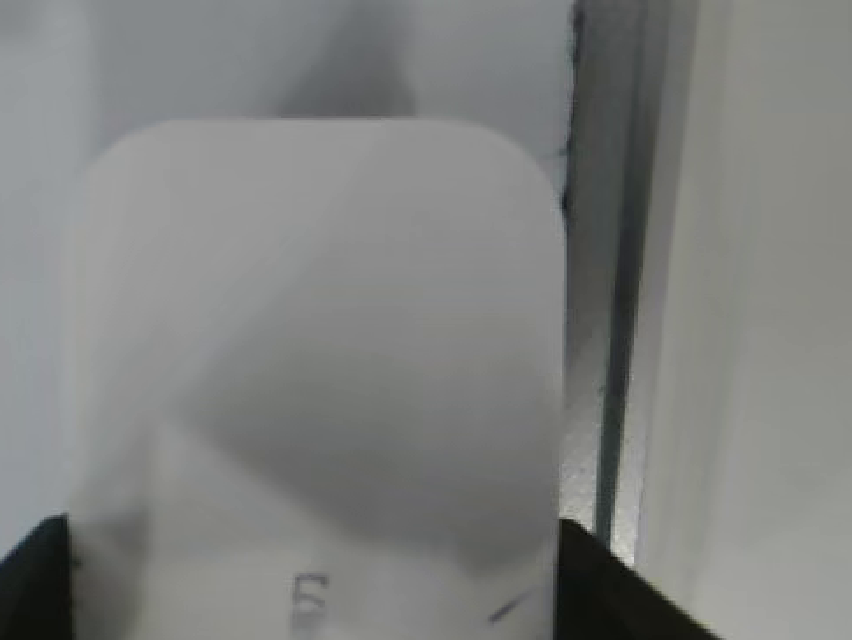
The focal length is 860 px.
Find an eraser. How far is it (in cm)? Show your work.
Location: (322, 407)
Edge pixels: (76, 481), (557, 481)
Apparent size = 557 - 76 = 481 px
Actual size: about 5.7 cm
Depth = focal length * actual size / apparent size = 860 * 5.7 / 481 = 10.2 cm
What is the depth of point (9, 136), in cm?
14.4
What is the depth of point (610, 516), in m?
0.161
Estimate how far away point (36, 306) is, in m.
0.151
